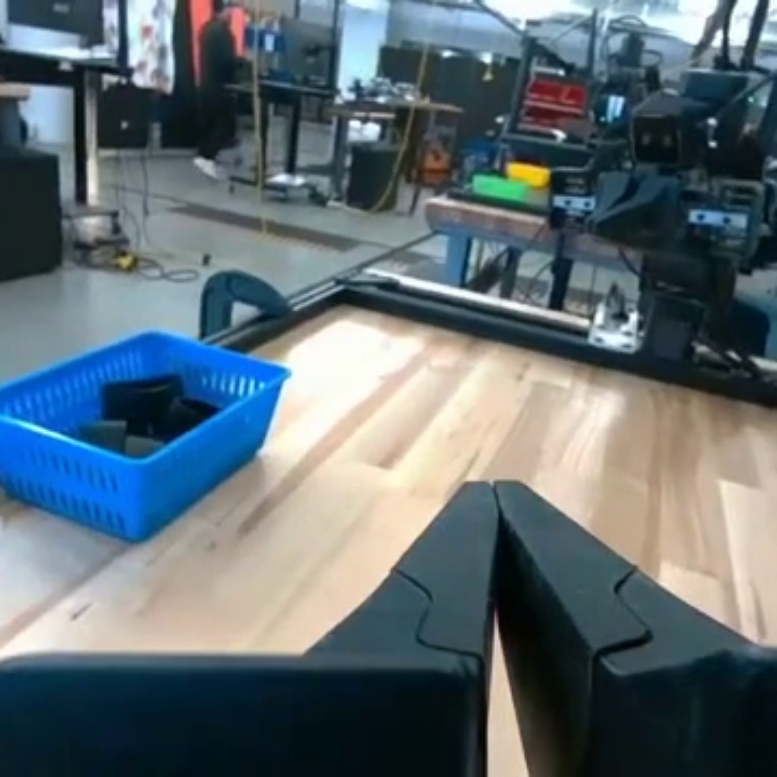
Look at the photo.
Prompt: narrower than 40cm, the blue basket?
[A] Yes
[B] No
Response: [A]

